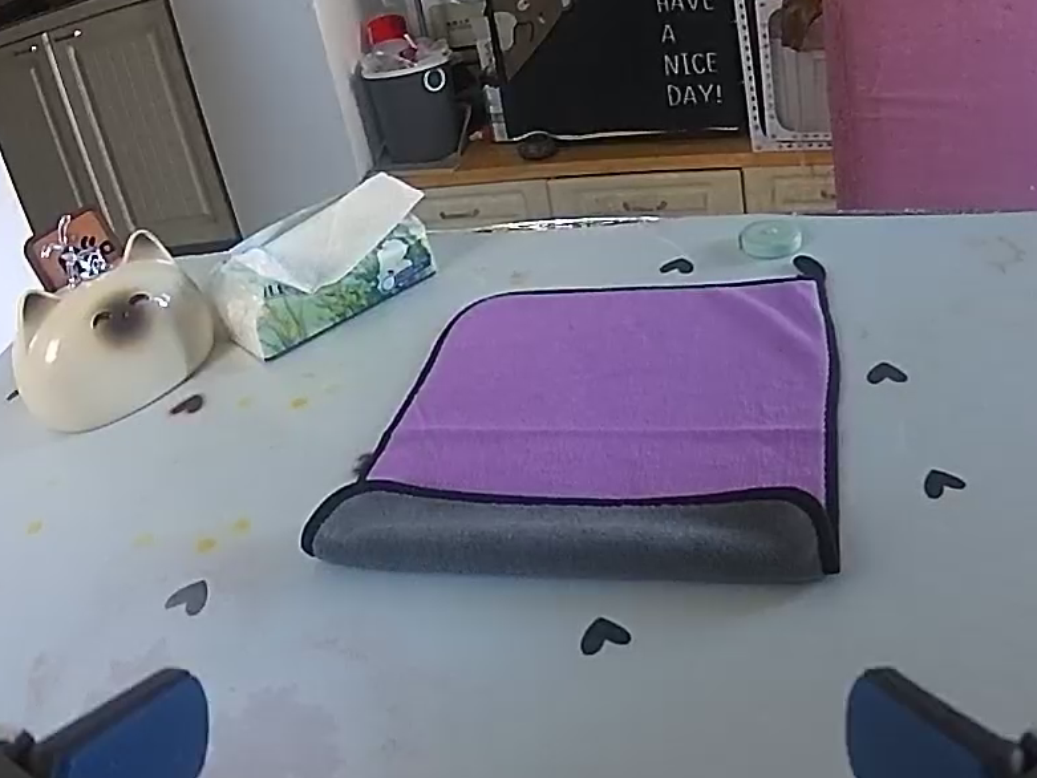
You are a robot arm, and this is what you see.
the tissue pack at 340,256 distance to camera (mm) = 787
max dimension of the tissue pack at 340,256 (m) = 0.183
